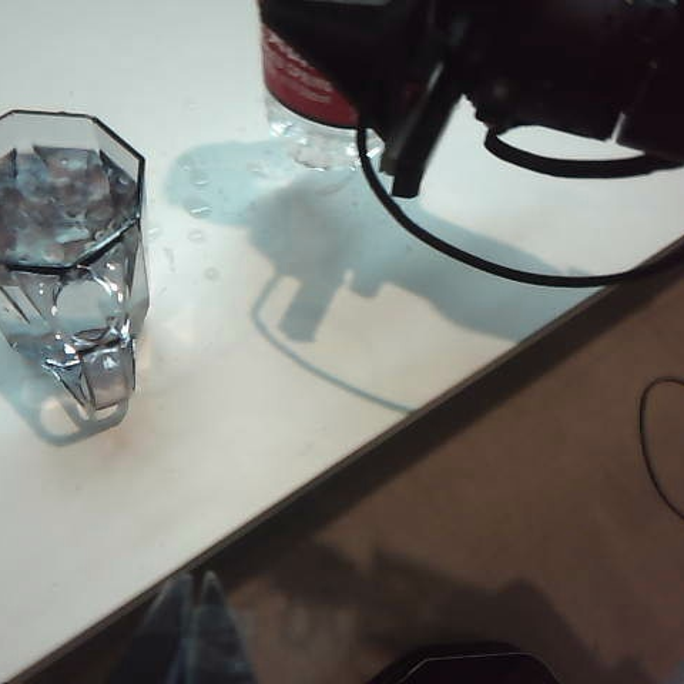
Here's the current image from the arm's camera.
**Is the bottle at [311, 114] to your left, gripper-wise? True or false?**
false

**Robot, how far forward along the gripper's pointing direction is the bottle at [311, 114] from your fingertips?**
27.1 cm

